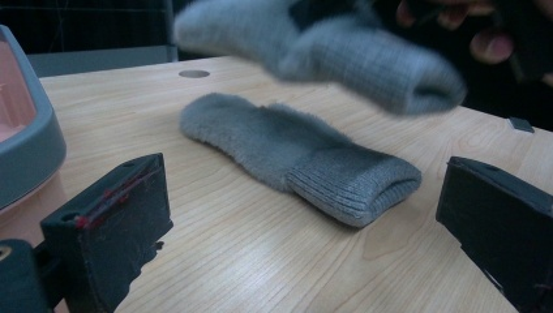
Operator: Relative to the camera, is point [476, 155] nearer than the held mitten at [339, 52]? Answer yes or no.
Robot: no
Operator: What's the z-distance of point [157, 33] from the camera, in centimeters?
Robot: That's 118.0 centimeters.
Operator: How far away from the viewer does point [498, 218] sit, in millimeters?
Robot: The depth is 71 millimeters.
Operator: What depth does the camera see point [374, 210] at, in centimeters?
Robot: About 18.7 centimeters from the camera.
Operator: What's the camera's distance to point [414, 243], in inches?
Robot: The camera is 7.1 inches from point [414, 243].
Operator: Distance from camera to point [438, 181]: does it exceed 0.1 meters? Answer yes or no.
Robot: yes
